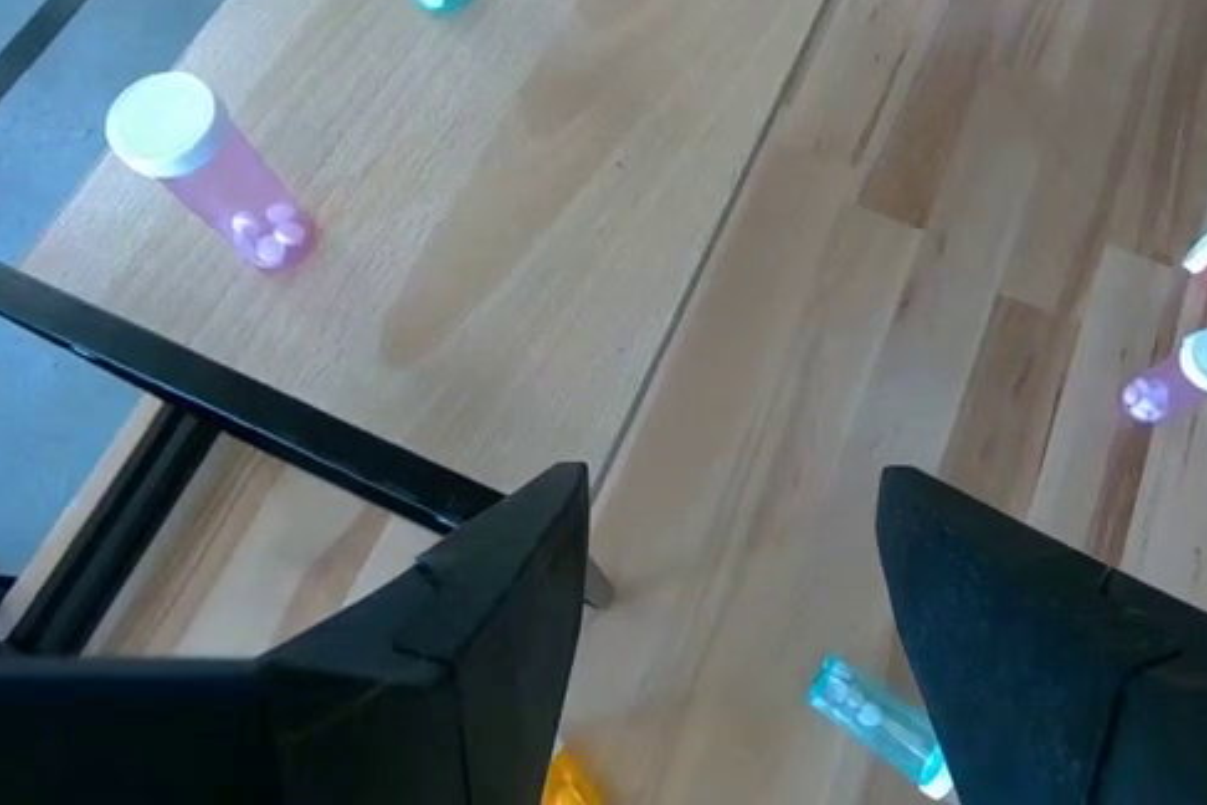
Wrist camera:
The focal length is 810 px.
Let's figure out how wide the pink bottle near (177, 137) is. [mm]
23 mm
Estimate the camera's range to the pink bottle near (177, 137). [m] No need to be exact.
0.19 m
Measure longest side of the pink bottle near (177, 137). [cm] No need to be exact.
6 cm
